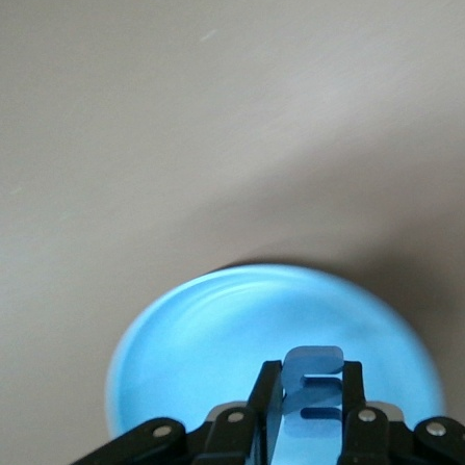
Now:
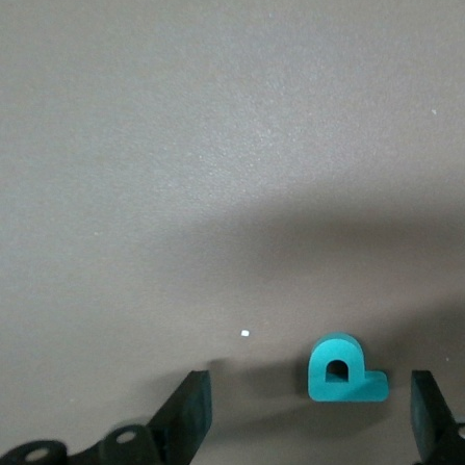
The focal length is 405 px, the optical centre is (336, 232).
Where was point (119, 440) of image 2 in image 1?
on the gripper
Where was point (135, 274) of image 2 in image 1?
out of view
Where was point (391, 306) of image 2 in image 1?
out of view
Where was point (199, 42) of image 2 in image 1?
out of view
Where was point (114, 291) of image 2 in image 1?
out of view
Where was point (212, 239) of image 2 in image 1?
out of view
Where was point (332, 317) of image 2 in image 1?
out of view
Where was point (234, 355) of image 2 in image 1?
out of view
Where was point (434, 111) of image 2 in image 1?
out of view
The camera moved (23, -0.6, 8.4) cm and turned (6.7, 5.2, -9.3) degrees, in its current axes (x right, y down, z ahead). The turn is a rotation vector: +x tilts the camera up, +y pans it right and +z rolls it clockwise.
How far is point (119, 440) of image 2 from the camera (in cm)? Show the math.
Match in image 1: it moves with the camera, so can't triangulate
Estimated depth ≈ 10.6 cm
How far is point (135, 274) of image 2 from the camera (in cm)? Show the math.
Match in image 1: out of view, so can't triangulate
Estimated depth ≈ 15.6 cm
